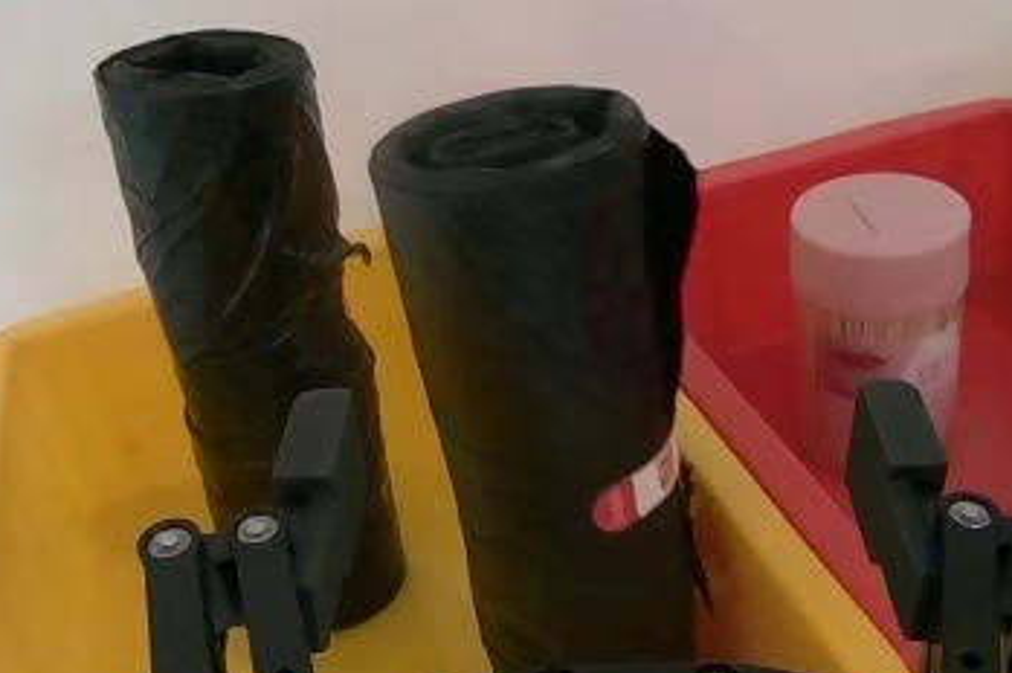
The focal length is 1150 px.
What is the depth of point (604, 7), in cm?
44.2
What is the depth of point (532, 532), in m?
0.23
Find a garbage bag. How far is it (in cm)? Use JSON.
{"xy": [210, 111], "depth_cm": 25.7}
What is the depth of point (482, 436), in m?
0.22
